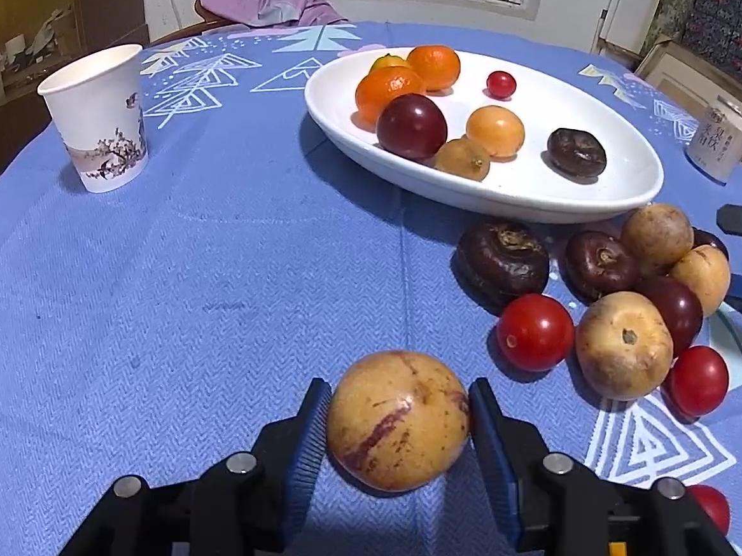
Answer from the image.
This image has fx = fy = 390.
versus the white oval plate @ (532, 179), the large tan round fruit @ (398, 409) in camera depth: closer
In image terms, the vertical direction the paper cup must move to reach the small cherry tomato @ (536, 326) is down.
With the large tan round fruit @ (398, 409) as reference, camera depth of the orange citrus fruit @ (437, 65): farther.
In the camera's frame, moving the large tan round fruit @ (398, 409) to where the small cherry tomato @ (536, 326) is takes 5.1 centimeters to the right, 1.8 centimeters up and 4.0 centimeters forward.
Moving the white oval plate @ (532, 179) over to the paper cup requires a horizontal shift in the frame to the left.
The orange citrus fruit @ (437, 65) reaches the paper cup @ (91, 96) after moving, by the camera's directions, 20.5 centimeters to the left, 7.6 centimeters down and 13.3 centimeters back.
